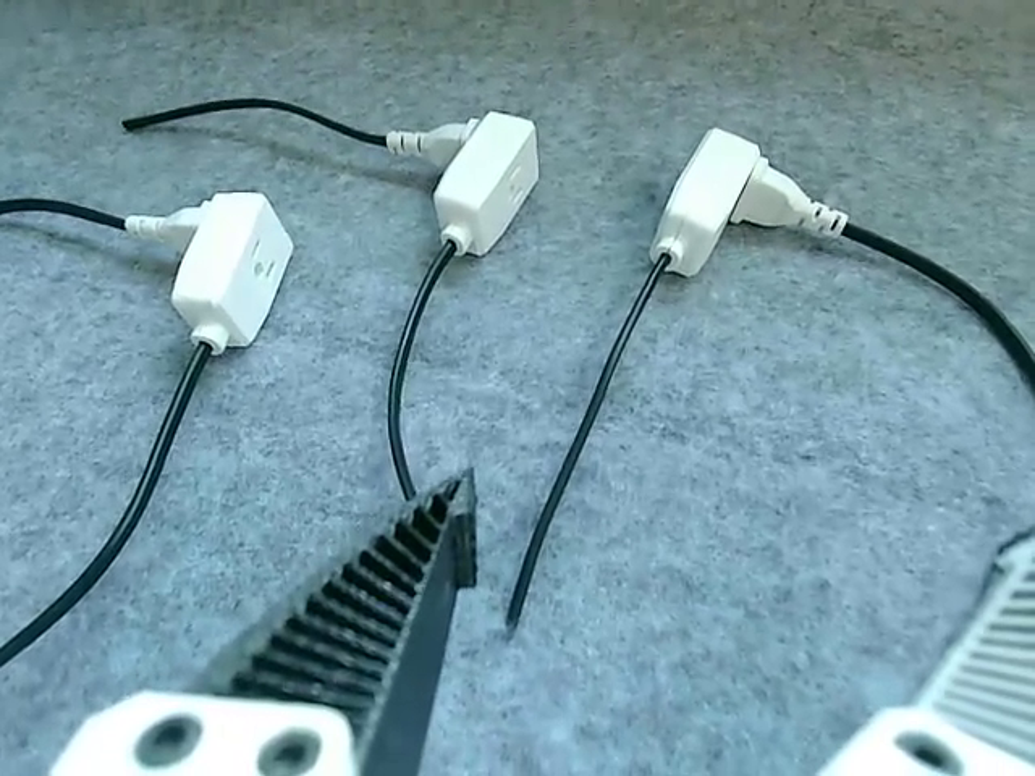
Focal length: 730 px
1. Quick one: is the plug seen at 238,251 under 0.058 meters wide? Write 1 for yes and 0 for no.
1
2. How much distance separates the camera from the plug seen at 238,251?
It's roughly 240 millimeters from the lens.
